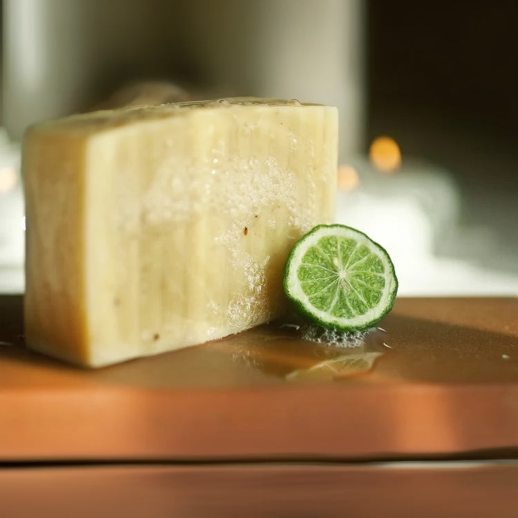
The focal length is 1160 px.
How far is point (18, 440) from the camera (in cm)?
28.1
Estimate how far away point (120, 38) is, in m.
0.41
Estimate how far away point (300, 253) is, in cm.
32.6
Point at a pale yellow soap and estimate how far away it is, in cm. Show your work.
Pixel: (169, 222)
Opposite edges: (25, 294), (335, 137)
Size in pixels = √((335 − 25)² + (294 − 137)²) = 347 px
Physical size ≈ 9.3 cm
Depth = focal length × physical size / size in pixels = 1160 × 9.3 / 347 = 31.1 cm
